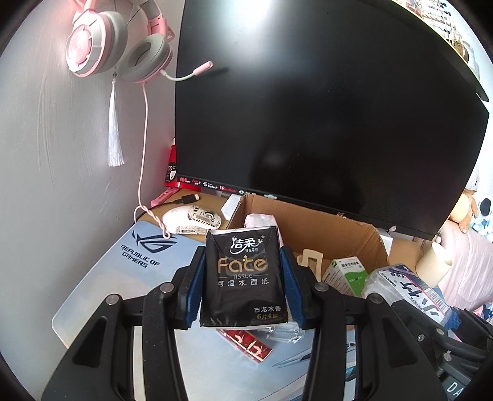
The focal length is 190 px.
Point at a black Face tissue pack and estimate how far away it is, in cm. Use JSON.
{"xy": [243, 277], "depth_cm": 10.1}
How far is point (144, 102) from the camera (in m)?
0.314
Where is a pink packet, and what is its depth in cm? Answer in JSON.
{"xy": [260, 220], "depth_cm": 23.5}
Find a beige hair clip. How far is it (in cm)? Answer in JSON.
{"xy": [311, 260], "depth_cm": 29.4}
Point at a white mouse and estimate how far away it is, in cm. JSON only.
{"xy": [193, 220], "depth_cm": 34.2}
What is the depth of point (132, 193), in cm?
37.1
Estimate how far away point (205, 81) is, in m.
0.227
